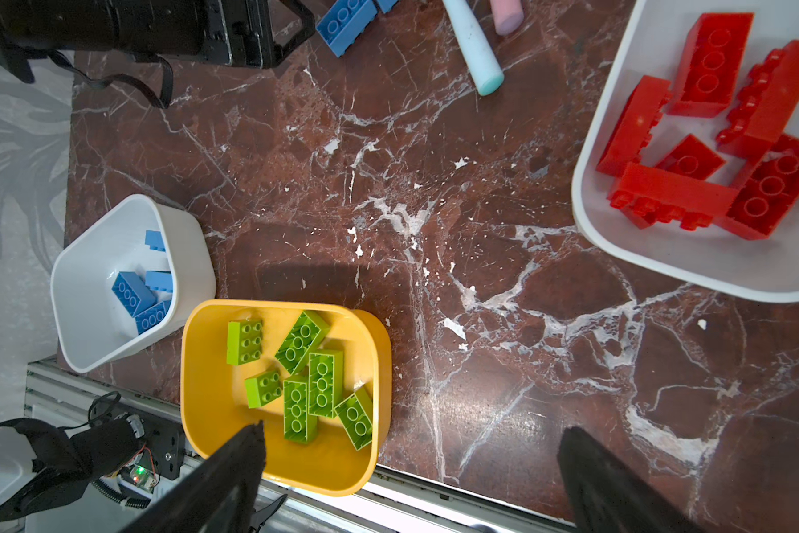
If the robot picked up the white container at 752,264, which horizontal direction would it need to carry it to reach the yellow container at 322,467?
left
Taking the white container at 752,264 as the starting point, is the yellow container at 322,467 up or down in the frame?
down
